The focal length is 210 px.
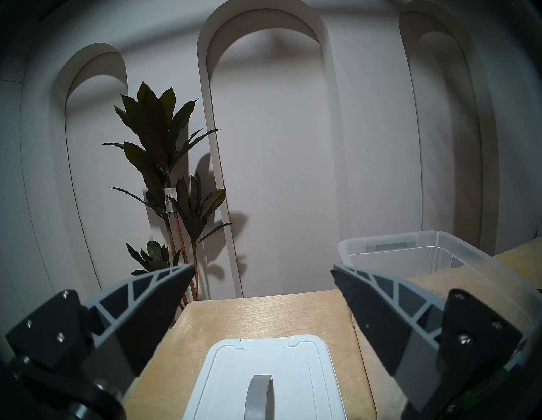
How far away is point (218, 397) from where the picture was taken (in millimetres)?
256

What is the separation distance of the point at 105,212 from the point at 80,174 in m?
0.397

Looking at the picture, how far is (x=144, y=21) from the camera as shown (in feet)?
3.494

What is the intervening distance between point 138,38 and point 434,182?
233.0cm

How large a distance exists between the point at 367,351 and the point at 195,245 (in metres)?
1.098

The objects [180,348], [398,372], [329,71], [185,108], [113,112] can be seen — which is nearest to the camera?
[398,372]

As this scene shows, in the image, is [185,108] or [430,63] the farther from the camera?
[430,63]

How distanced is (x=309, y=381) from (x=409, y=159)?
54.34 inches

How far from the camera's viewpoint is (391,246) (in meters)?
0.365

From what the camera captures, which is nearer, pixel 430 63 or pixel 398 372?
pixel 398 372

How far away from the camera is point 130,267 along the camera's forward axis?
1594 millimetres

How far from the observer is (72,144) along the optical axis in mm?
1406

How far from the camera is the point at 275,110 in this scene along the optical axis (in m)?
1.367

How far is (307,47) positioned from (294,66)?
0.169 metres

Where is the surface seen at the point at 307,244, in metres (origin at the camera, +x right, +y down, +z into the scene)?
(0.276, 0.257, 1.534)

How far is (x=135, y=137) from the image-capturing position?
1.370 meters

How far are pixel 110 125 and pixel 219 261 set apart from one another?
51.43 inches

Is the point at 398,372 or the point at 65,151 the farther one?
the point at 65,151

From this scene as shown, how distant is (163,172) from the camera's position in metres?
1.054

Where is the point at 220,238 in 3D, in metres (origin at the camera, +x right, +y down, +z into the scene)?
(-0.332, 0.189, 1.352)

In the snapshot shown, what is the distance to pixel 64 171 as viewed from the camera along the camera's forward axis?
1402 mm

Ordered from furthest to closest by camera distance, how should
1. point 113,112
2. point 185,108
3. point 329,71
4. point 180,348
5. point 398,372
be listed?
point 113,112 > point 329,71 > point 185,108 > point 180,348 > point 398,372

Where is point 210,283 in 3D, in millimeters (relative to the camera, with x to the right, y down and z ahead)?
(-424, 515, 1415)
